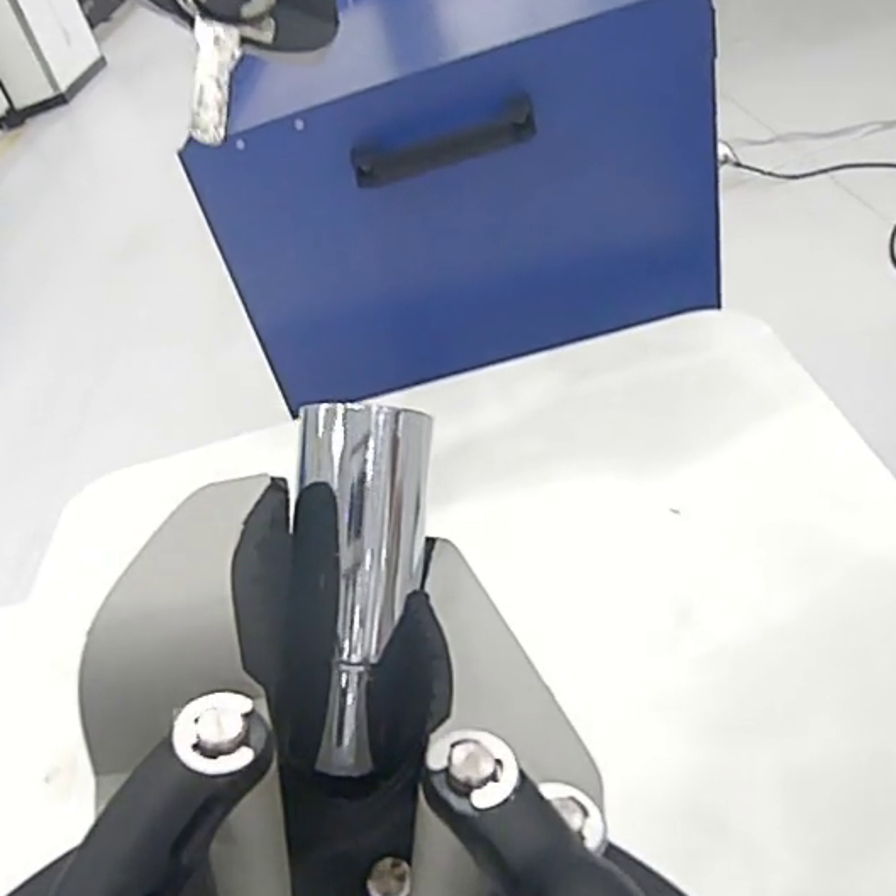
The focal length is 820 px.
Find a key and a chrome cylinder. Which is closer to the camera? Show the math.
Key: pixel (210, 88), depth ≈ 18.1 cm
Chrome cylinder: pixel (353, 571), depth ≈ 10.6 cm
Compare the depths: 10.6 < 18.1
Closer to the camera: chrome cylinder
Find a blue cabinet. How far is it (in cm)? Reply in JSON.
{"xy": [488, 176], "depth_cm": 63.9}
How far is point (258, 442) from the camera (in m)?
0.709
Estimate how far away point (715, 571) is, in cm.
45.4
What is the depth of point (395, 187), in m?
0.648
